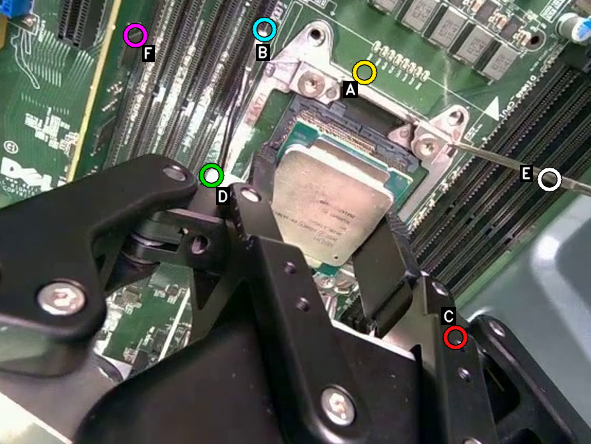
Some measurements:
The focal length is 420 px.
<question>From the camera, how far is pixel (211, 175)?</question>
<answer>It's 5.0in away.</answer>
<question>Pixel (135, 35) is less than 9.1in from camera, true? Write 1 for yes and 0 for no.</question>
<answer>1</answer>
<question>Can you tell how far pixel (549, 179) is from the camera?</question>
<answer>About 4.2in.</answer>
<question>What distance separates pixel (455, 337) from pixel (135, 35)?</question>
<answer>Looks like 4.7in.</answer>
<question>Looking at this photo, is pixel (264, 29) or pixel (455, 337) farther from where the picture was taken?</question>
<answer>Pixel (264, 29), by depth.</answer>
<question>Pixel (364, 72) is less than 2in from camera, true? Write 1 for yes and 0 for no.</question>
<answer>0</answer>
